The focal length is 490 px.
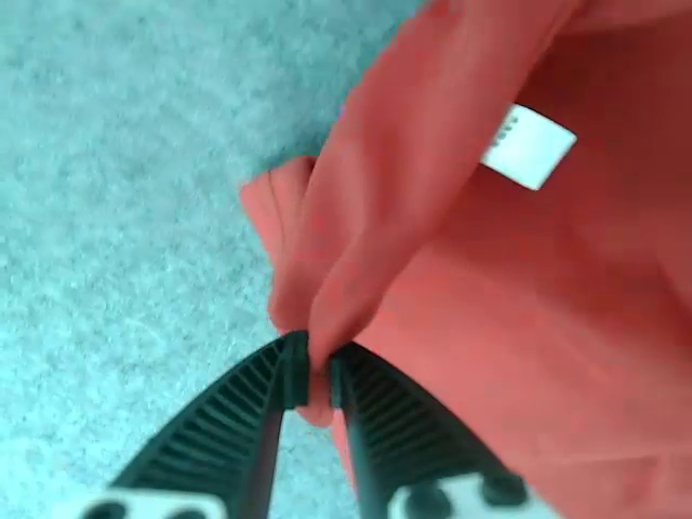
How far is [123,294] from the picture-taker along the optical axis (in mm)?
222

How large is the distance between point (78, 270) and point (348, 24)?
161 millimetres

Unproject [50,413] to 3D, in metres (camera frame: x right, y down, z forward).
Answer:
(-0.147, 0.076, 0.245)

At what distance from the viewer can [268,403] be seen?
0.10 meters

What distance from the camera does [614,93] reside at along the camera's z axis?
0.484 feet

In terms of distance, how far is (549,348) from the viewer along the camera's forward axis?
0.17m

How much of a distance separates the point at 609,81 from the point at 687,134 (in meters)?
0.03

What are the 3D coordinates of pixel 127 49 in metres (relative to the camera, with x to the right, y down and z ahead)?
(-0.089, -0.086, 0.200)

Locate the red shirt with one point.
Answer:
(520,304)

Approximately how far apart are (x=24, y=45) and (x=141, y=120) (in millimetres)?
64

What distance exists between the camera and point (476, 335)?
0.587 feet

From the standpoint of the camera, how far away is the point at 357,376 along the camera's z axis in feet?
0.38

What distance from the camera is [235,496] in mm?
79

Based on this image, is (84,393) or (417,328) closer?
(417,328)

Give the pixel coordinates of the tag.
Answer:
[527,146]

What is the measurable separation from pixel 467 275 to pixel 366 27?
0.10 metres

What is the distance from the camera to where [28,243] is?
229 mm

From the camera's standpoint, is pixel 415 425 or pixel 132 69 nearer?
pixel 415 425
